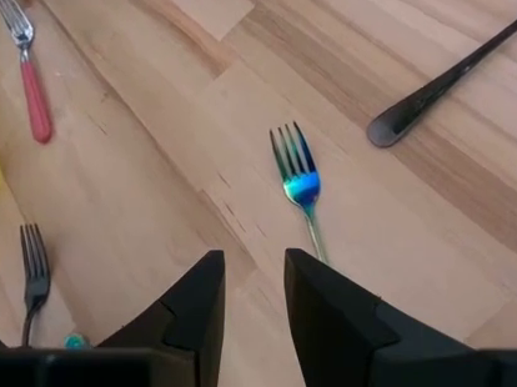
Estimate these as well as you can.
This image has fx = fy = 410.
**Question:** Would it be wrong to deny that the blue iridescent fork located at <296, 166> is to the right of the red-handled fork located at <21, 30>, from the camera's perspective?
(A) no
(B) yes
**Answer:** (B) yes

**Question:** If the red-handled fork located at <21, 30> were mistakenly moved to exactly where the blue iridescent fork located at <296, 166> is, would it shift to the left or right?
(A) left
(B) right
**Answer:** (B) right

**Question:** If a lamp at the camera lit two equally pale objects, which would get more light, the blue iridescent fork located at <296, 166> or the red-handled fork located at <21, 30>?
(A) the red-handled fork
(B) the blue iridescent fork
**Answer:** (B) the blue iridescent fork

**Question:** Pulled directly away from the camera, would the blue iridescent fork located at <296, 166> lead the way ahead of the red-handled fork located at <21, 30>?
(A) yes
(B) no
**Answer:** (B) no

